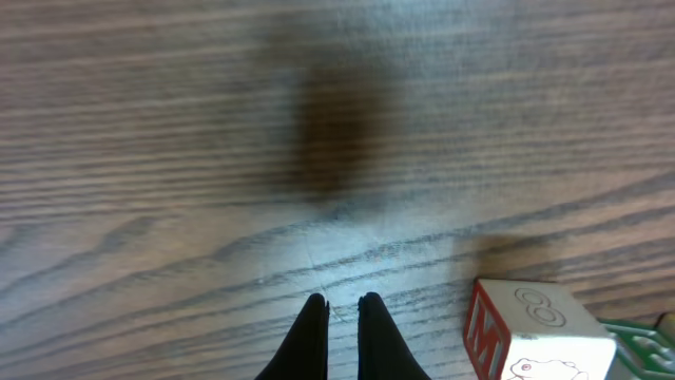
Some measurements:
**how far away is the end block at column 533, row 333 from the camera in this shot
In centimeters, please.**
9.8 centimeters.

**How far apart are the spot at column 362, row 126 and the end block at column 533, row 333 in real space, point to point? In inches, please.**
3.1 inches.

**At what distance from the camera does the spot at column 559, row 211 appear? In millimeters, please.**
116 millimeters.

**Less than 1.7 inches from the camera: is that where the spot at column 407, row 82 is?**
No.

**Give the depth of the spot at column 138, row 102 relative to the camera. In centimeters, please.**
10.7 centimeters.

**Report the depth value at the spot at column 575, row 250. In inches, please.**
4.8 inches.

